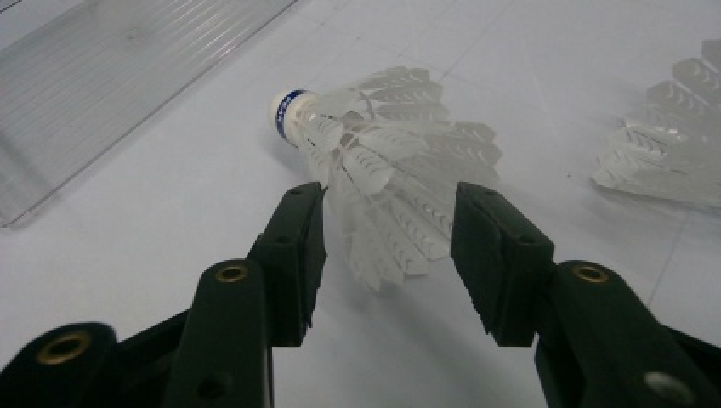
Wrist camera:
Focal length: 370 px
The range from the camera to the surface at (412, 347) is 5.2 in.
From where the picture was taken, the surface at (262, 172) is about 7.0 in away.
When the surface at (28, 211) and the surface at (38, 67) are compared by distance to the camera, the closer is the surface at (28, 211).
